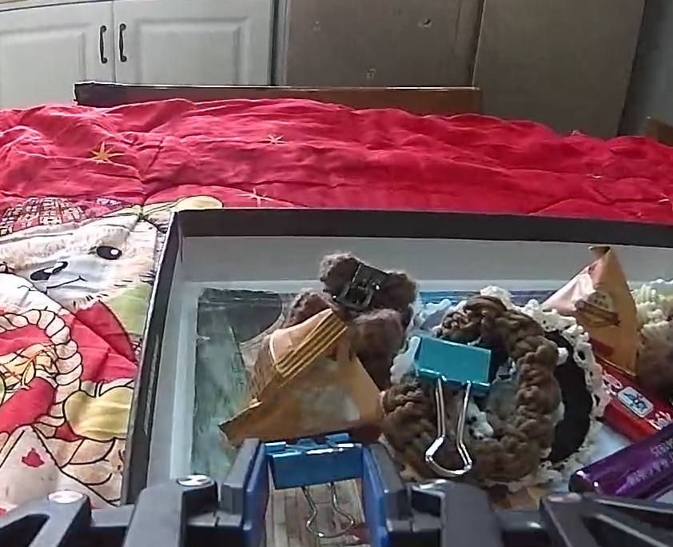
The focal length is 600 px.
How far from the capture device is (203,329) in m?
0.250

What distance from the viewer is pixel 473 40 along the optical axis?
1.309m

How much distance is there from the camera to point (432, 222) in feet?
0.979

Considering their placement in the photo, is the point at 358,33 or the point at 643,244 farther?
the point at 358,33

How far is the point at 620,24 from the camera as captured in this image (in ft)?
4.336

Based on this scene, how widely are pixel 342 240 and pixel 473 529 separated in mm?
217

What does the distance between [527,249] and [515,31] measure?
119.6 centimetres

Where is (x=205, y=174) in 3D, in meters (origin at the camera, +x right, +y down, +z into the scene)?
(-0.092, -0.071, 0.412)

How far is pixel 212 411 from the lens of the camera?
0.211 m

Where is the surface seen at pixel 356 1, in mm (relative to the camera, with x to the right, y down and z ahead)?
(47, -610, 1235)

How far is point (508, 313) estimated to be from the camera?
20.9 centimetres

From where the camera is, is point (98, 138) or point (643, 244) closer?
point (643, 244)

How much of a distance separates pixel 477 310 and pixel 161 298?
120 mm

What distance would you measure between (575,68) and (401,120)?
107.2cm

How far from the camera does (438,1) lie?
1257 mm

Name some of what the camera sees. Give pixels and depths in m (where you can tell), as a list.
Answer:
- teal binder clip [452,365]: 0.198 m
- blue binder clip [316,462]: 0.131 m
- lighter [660,449]: 0.168 m
- black-rimmed box [161,317]

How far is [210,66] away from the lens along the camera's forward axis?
1.597 metres

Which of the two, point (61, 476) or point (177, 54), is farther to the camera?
point (177, 54)
